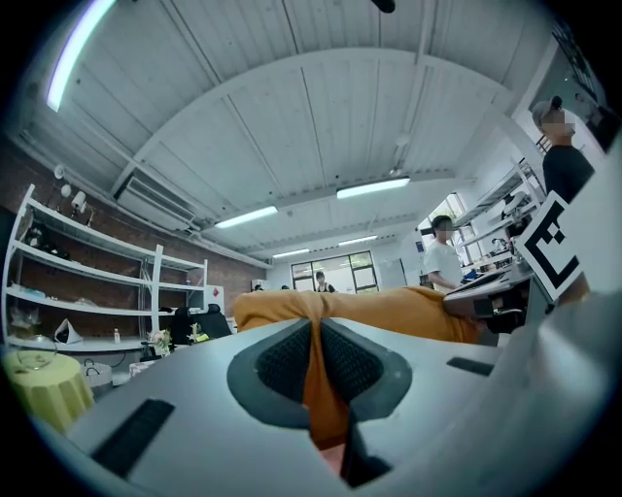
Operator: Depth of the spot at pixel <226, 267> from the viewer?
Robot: About 380 centimeters from the camera.
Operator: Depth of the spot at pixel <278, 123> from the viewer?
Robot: About 131 centimeters from the camera.
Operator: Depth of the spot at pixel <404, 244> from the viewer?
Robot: About 503 centimeters from the camera.
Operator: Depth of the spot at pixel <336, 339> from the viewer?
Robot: About 9 centimeters from the camera.
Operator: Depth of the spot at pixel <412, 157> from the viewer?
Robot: About 190 centimeters from the camera.
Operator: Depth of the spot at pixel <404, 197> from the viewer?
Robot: About 303 centimeters from the camera.
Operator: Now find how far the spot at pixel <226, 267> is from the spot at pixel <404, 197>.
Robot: It comes to 496 centimeters.
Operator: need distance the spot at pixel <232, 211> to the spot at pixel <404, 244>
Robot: Estimated: 560 centimeters.
